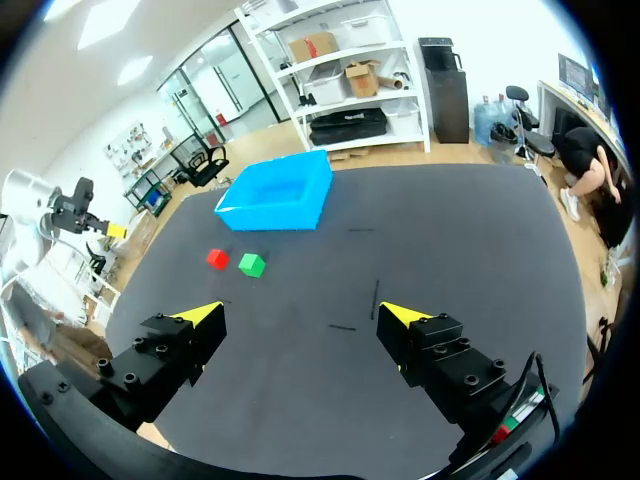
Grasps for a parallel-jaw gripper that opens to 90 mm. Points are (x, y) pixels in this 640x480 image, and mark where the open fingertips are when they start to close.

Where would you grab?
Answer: [[246, 284], [262, 253]]

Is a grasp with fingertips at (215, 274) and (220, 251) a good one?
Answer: Yes

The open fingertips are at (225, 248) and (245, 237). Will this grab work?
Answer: No

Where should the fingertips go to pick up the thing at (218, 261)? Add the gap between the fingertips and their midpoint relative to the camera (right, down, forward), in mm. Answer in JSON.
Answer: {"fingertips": [[211, 265], [230, 255]], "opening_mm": 54, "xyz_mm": [-186, 59, 420]}

